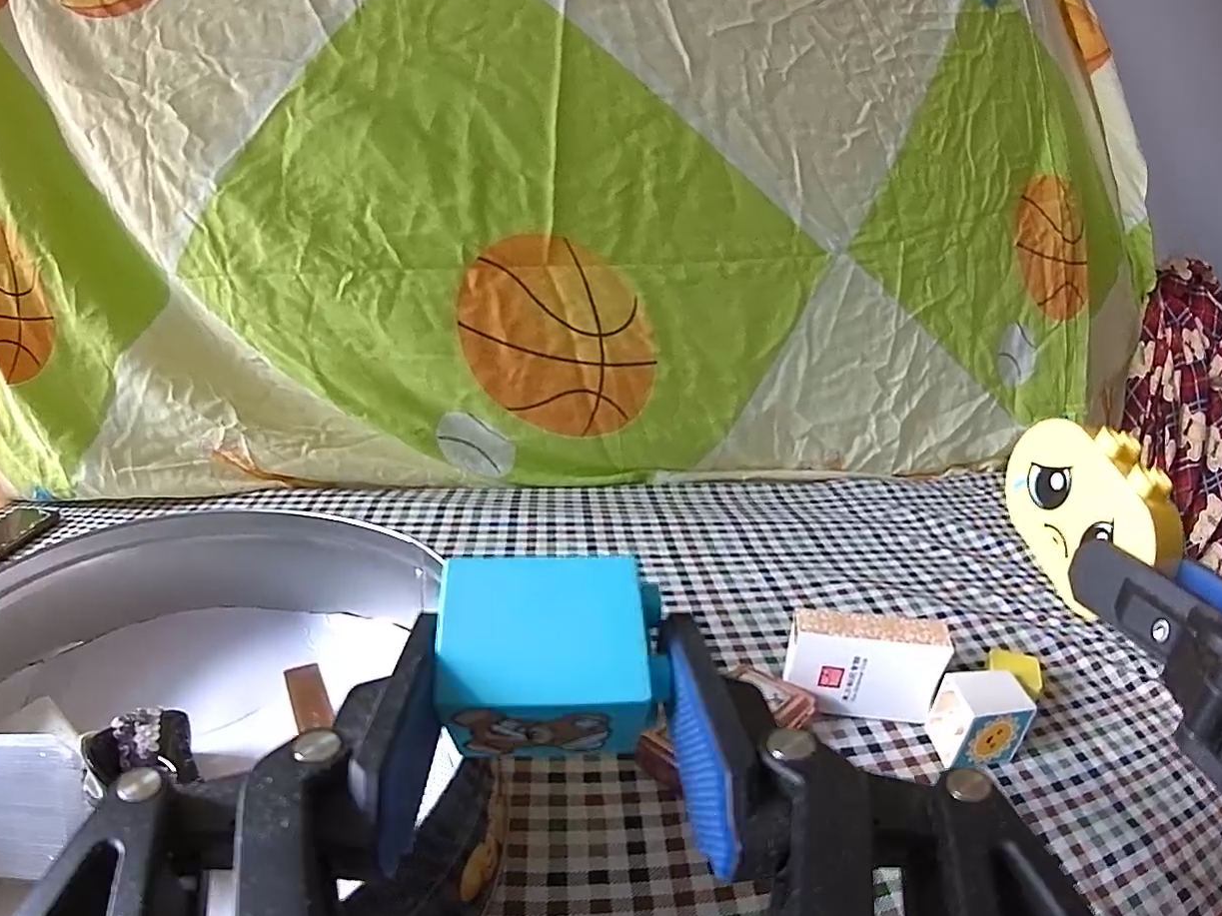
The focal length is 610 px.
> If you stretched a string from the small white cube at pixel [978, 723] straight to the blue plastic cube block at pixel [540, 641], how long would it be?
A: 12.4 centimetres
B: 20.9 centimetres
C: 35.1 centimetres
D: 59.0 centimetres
B
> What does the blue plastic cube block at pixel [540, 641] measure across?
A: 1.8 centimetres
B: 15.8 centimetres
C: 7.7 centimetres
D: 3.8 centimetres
D
